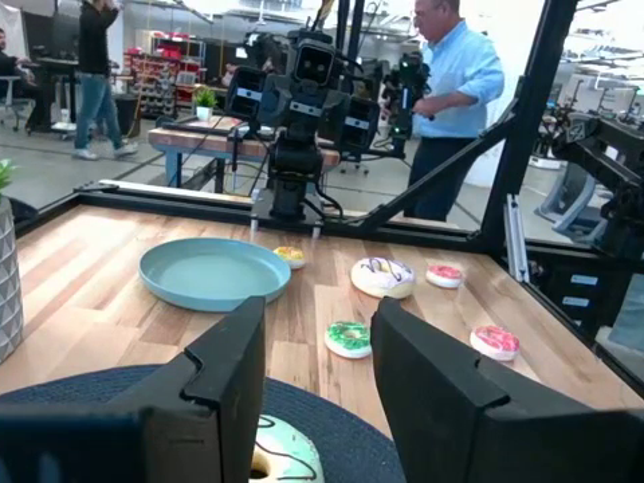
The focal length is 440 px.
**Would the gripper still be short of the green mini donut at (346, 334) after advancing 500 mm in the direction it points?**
no

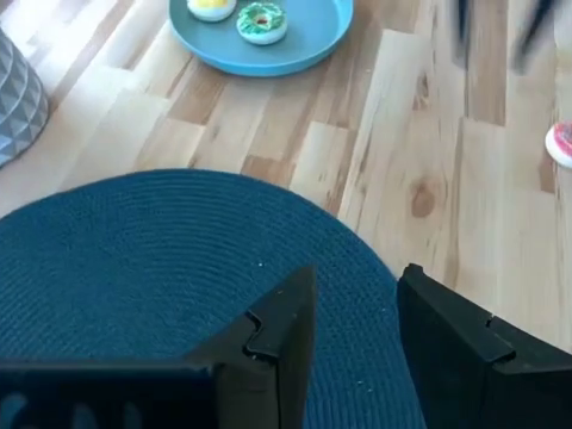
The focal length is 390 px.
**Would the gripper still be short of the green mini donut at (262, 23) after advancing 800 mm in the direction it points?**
no

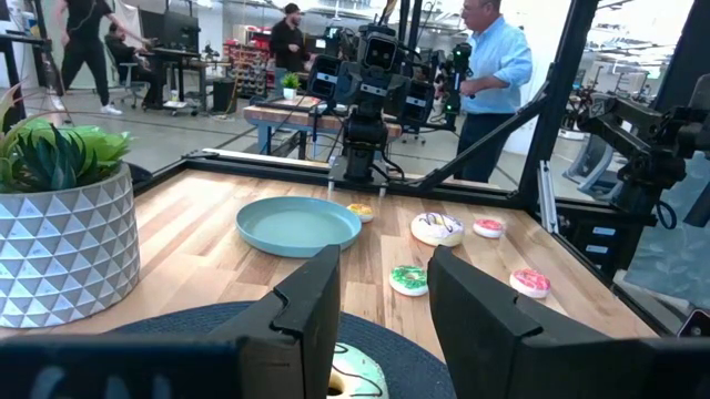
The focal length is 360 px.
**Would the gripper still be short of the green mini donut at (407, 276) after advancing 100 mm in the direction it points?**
yes

